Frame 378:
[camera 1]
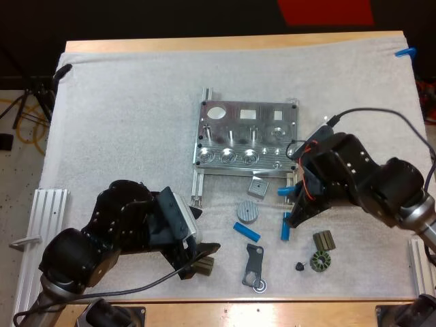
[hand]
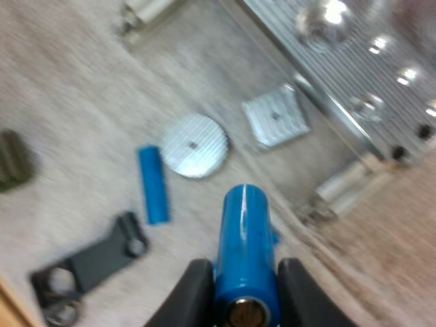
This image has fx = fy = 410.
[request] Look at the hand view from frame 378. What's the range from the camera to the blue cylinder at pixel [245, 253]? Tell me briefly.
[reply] 108 millimetres or so.
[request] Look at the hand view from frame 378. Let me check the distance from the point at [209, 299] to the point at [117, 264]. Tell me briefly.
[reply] It's about 248 millimetres.
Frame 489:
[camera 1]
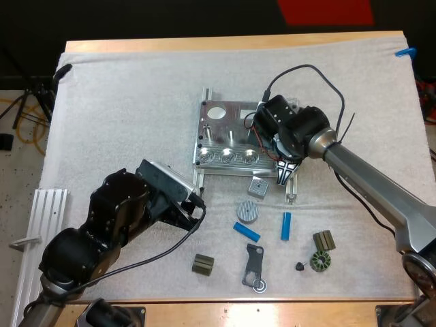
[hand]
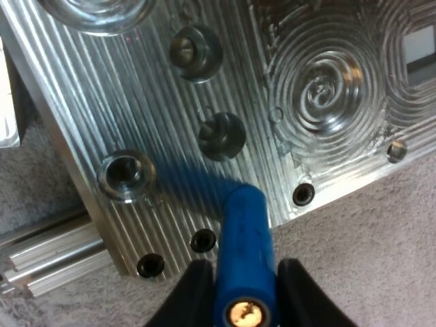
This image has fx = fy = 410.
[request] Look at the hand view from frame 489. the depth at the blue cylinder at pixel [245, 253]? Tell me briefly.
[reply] The blue cylinder at pixel [245, 253] sits about 107 millimetres away.
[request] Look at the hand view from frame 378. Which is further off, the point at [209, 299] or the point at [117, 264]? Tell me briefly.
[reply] The more distant is the point at [117, 264].
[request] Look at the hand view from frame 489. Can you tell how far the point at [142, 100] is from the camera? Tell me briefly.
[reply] 138 millimetres.
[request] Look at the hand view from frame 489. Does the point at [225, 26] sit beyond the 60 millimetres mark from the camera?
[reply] yes
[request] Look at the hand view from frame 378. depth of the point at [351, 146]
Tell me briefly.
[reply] It's about 310 millimetres away.
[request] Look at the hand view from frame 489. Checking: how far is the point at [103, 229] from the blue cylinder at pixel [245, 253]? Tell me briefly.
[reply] Best guess: 64 millimetres.
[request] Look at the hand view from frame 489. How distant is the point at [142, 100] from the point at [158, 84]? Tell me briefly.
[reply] Just about 8 millimetres.
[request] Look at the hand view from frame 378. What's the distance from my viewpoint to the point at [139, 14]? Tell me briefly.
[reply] Close to 342 millimetres.
